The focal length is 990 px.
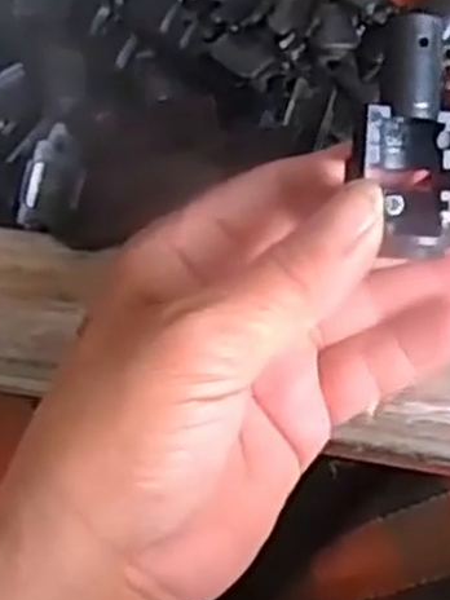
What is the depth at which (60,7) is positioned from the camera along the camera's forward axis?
0.281 meters

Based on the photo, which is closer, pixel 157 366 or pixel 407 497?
pixel 157 366

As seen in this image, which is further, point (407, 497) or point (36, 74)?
point (407, 497)

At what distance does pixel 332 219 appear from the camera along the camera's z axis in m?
0.207

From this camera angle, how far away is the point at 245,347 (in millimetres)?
200

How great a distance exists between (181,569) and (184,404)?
0.133 feet

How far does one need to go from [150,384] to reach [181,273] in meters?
0.037

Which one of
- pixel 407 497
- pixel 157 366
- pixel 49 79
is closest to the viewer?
pixel 157 366

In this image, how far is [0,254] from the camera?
0.274 m

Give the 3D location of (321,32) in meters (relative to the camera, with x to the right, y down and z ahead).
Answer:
(0.027, -0.075, 0.277)

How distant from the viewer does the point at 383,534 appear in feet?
1.050

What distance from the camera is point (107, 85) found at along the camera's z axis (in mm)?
279

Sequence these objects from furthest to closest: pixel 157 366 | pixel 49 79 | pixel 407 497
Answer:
pixel 407 497 > pixel 49 79 > pixel 157 366

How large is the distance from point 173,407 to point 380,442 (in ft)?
0.269

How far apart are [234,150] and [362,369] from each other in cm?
7.5

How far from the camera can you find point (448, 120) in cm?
22.0

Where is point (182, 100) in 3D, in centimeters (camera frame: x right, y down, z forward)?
(-1.2, -5.6, 27.7)

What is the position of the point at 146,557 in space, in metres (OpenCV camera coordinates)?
(-0.016, 0.054, 0.206)

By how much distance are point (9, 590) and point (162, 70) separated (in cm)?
14.7

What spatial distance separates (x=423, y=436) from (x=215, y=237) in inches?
3.10

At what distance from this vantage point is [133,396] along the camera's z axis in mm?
194

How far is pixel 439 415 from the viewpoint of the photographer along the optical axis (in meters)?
0.256
